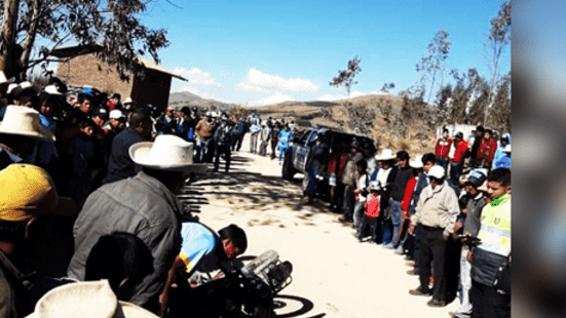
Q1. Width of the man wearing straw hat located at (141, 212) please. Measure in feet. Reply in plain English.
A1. 1.7 ft

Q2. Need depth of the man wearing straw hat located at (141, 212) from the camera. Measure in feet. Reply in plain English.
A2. The depth is 12.1 ft.

